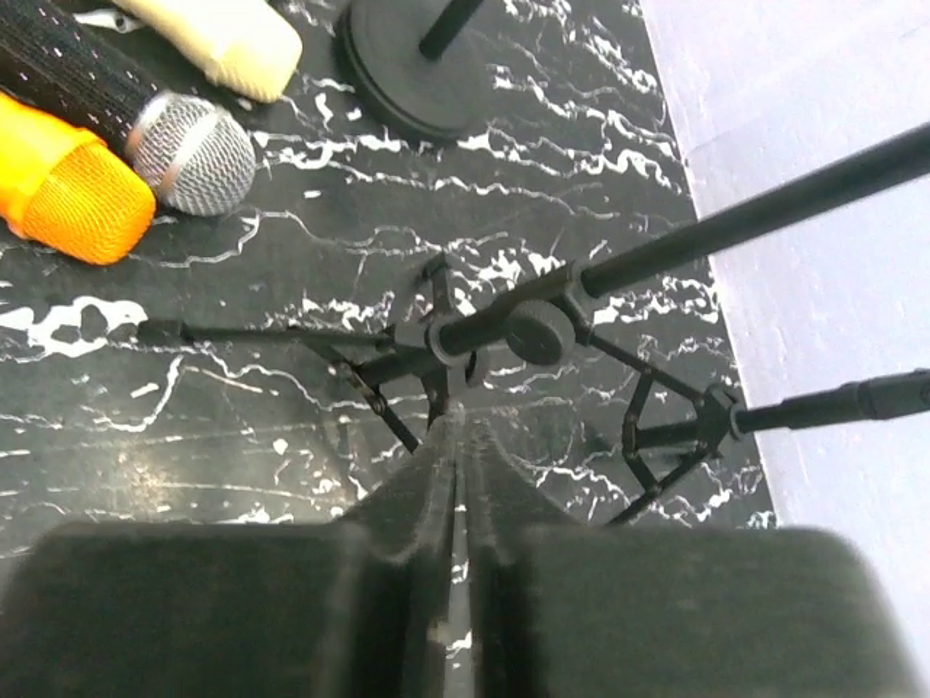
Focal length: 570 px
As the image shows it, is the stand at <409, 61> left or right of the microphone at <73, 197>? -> Right
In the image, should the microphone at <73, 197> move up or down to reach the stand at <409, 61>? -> Up
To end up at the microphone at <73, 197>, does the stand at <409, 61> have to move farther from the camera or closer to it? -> Closer
